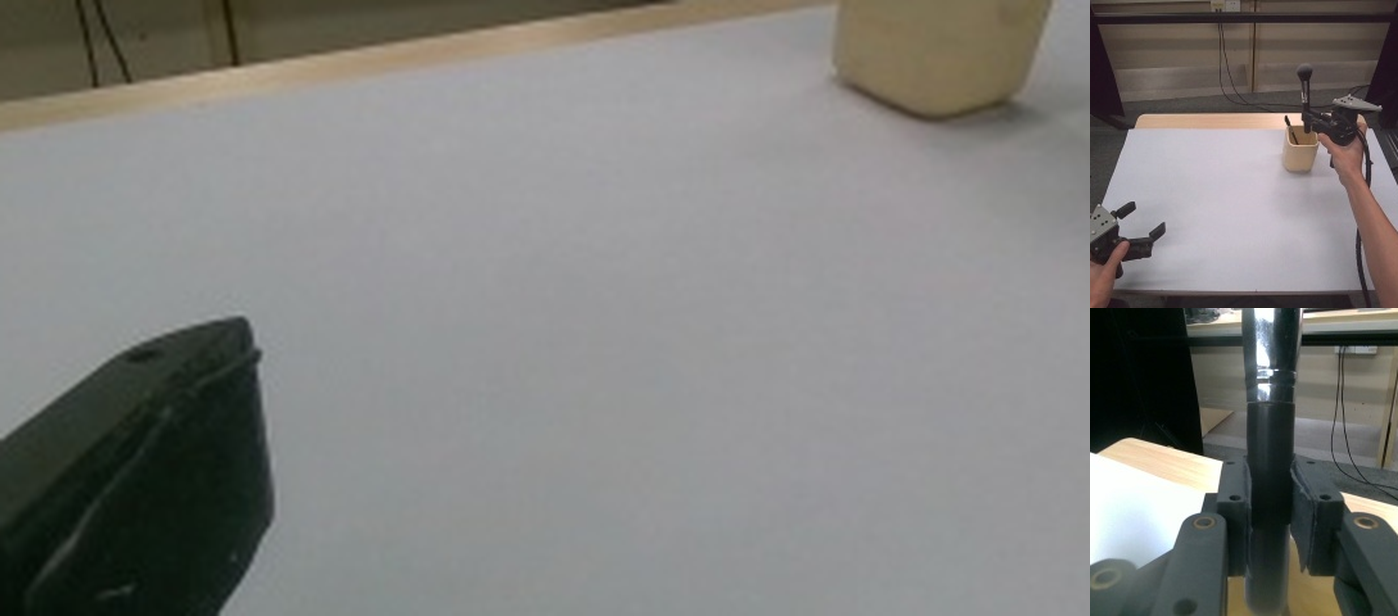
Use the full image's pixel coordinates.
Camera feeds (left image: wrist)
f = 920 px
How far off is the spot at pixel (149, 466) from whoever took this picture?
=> 7.3 centimetres.
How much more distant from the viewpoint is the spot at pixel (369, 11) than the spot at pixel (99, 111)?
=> 115.5 centimetres.
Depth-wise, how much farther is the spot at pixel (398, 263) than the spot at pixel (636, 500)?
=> 8.8 centimetres.
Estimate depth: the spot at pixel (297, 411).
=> 25.8 centimetres.
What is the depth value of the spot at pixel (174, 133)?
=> 40.3 centimetres.
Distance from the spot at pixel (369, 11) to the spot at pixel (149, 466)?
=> 166.5 centimetres.
